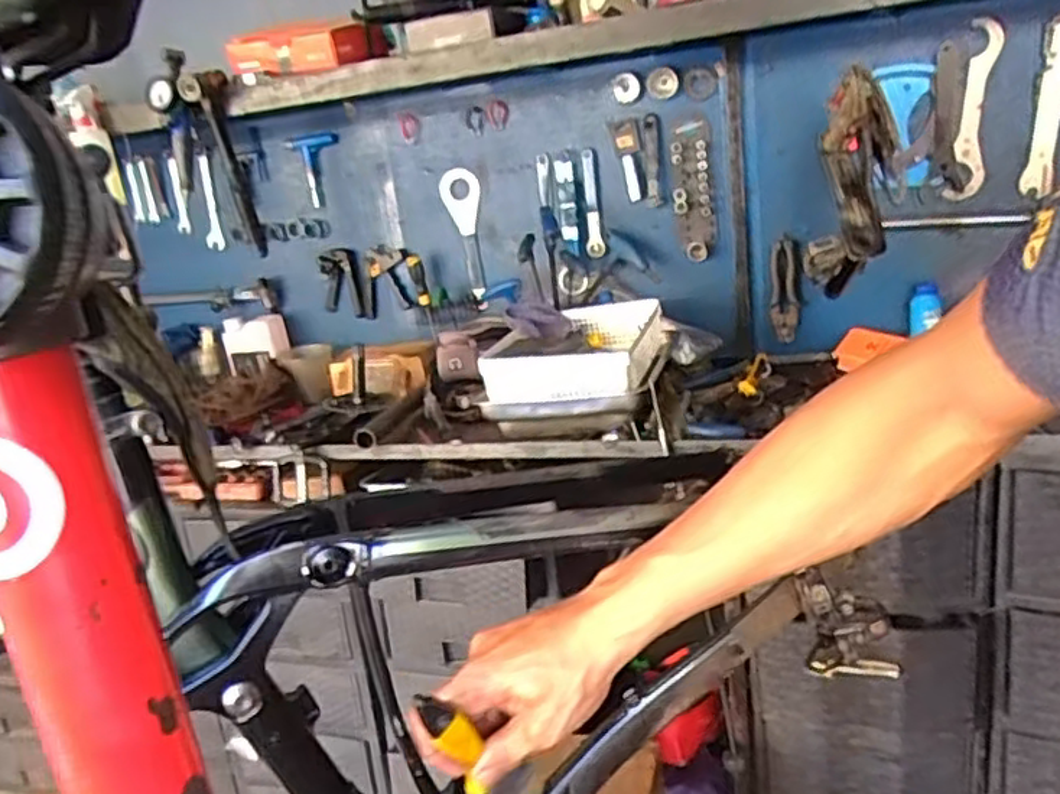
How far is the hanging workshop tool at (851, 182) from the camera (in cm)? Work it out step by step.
Edge pixels: (866, 68), (835, 298)
True size across the view ≈ 33.0 cm
Size in pixels = sqrt((866 - 835)^2 + (298 - 68)^2) = 232 px
Focal length ≈ 830 px
Distance from the camera = focal length * true size / size in pixels = 830 * 33.0 / 232 = 118.1 cm
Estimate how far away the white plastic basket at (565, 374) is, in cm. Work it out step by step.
Edge pixels: (478, 366), (668, 345)
True size across the view ≈ 32.4 cm
Size in pixels = sqrt((668 - 478)^2 + (366 - 345)^2) = 191 px
Distance from the camera = focal length * true size / size in pixels = 830 * 32.4 / 191 = 140.8 cm
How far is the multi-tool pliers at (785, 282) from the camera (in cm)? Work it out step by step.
Edge pixels: (785, 235), (785, 344)
True size across the view ≈ 19.3 cm
Size in pixels = 344 - 235 = 109 px
Distance from the camera = focal length * true size / size in pixels = 830 * 19.3 / 109 = 147.0 cm
